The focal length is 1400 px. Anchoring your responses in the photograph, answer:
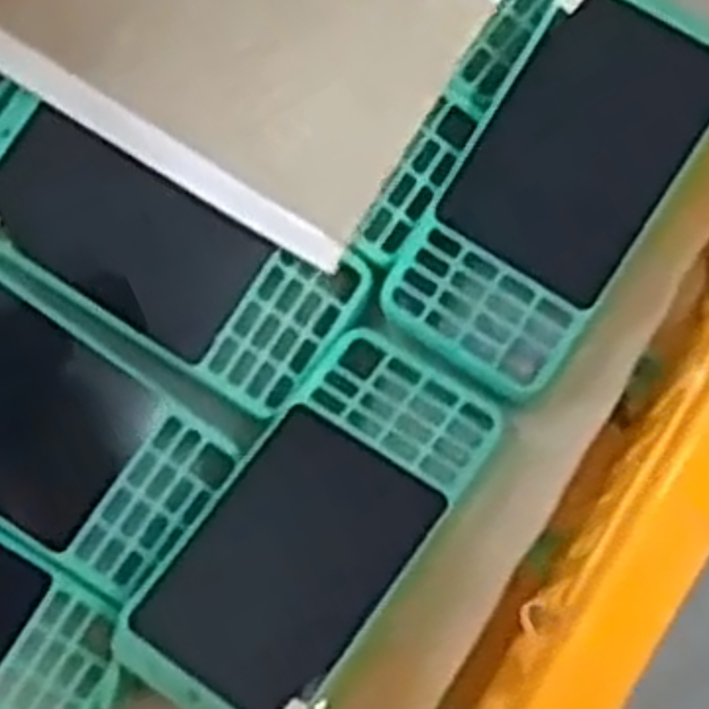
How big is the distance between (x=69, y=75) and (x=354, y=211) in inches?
4.58

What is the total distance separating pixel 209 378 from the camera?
0.52 metres

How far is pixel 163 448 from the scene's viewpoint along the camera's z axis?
0.52 m

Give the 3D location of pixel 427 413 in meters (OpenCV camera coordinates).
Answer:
(0.026, 0.021, 0.508)

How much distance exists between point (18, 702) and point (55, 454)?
42.5 centimetres

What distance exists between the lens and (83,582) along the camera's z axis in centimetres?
51.0

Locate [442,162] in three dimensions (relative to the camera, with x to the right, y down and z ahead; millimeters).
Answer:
(33, -73, 530)

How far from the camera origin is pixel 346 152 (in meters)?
0.53

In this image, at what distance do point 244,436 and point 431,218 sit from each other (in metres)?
0.11

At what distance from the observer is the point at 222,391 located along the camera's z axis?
0.52 m

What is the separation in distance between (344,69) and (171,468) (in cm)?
16.2

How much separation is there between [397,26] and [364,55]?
0.02 metres

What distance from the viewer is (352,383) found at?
0.52 m

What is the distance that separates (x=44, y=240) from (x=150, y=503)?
501 millimetres

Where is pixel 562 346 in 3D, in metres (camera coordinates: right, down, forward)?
(0.074, -0.003, 0.503)

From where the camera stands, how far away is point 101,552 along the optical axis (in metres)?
0.51

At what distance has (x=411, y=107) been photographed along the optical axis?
0.53m

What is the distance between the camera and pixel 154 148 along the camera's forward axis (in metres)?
0.51
